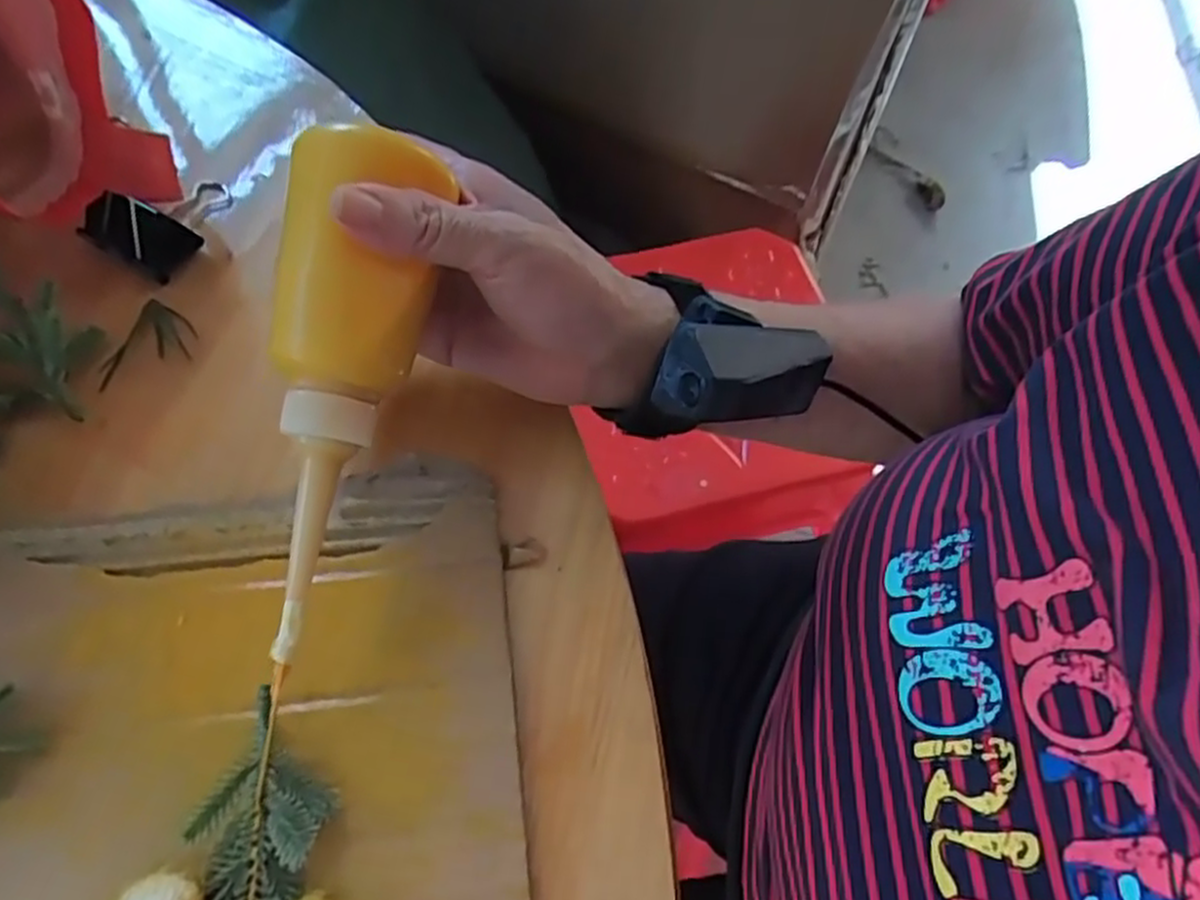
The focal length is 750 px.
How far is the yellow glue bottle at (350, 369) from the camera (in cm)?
26.0
